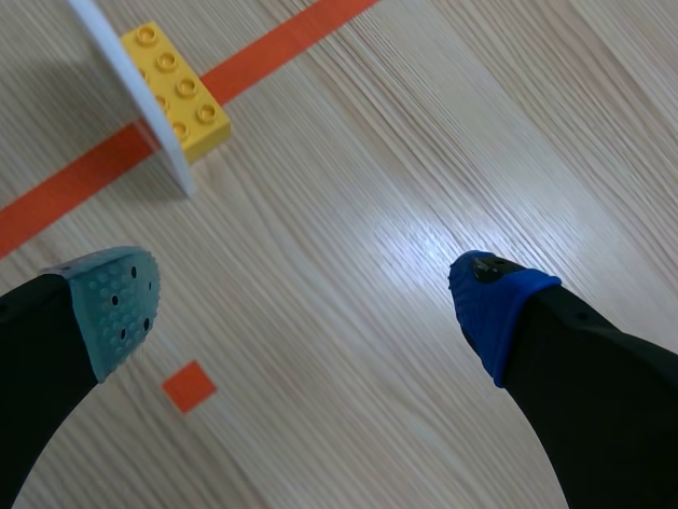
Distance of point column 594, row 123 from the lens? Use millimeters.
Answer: 264 millimeters
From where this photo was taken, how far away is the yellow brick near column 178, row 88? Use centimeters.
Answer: 20.5 centimeters
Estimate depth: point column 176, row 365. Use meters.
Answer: 0.213 meters
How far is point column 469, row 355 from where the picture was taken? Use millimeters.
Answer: 233 millimeters
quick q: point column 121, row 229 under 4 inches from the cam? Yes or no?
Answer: No
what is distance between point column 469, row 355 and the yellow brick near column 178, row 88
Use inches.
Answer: 8.1 inches
